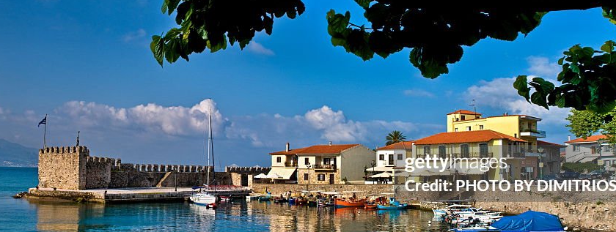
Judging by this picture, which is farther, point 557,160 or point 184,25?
point 557,160

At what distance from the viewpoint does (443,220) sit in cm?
3400

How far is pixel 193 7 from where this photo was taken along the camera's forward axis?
209cm

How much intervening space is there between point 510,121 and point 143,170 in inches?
1613

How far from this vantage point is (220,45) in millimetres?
2147

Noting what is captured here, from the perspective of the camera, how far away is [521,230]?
879 inches

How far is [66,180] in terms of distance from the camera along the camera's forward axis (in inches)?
2102

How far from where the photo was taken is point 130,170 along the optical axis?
59618mm

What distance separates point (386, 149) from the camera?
183 feet

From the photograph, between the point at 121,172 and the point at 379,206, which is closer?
the point at 379,206

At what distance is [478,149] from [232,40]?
42343 mm

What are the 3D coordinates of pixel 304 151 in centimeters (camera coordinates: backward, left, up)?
(-5983, 37, -408)

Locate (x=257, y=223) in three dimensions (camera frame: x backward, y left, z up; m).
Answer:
(-33.52, 3.26, -7.01)

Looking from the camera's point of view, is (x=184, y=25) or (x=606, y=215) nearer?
(x=184, y=25)

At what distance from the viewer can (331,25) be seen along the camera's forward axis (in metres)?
2.37

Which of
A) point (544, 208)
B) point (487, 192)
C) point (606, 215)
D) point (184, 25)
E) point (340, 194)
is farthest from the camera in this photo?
point (340, 194)

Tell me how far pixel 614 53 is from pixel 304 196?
48.9m

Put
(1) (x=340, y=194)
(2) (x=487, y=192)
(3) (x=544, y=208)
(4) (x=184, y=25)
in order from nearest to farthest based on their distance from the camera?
(4) (x=184, y=25) < (3) (x=544, y=208) < (2) (x=487, y=192) < (1) (x=340, y=194)

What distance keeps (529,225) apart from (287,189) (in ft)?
115

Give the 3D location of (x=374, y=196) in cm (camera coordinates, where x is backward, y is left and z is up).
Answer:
(-4887, -632, -768)

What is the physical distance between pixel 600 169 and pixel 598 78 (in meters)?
40.6

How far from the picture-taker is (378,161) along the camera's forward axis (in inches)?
2218

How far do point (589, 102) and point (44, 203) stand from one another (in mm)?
51858
